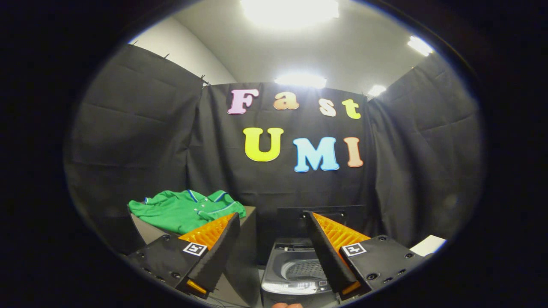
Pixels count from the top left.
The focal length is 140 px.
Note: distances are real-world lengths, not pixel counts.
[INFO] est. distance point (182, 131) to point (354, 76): 2.661 m
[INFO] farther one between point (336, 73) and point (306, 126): point (336, 73)
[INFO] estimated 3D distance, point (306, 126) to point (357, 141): 0.479 m
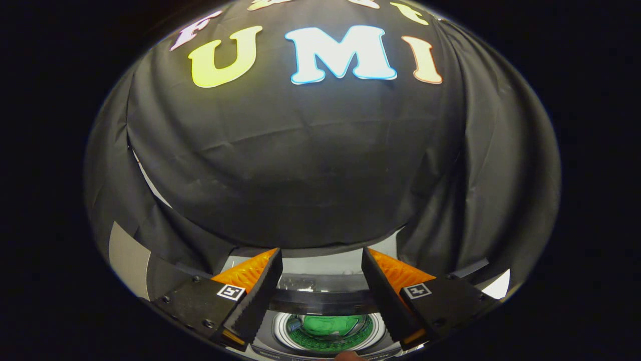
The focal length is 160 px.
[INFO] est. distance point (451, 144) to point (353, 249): 0.917 m
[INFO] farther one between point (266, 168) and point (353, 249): point (353, 249)
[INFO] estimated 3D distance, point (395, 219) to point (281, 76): 1.043 m
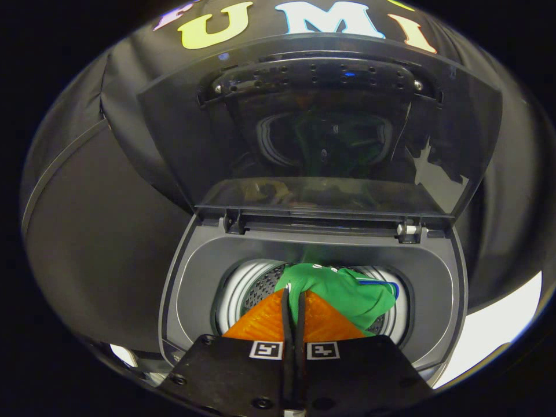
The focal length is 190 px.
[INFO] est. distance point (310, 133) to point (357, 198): 0.089 m
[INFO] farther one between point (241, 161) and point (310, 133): point (241, 161)
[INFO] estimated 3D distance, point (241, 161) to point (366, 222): 0.152 m
